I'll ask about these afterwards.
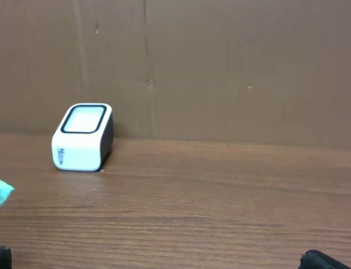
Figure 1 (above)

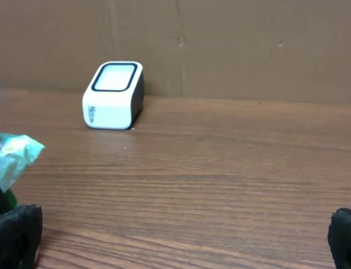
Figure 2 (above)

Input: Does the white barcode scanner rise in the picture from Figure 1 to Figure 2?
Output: Yes
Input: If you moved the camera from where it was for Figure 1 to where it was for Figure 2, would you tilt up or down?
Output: Down
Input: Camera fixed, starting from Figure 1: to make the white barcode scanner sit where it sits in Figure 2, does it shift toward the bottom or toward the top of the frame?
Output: Toward the top
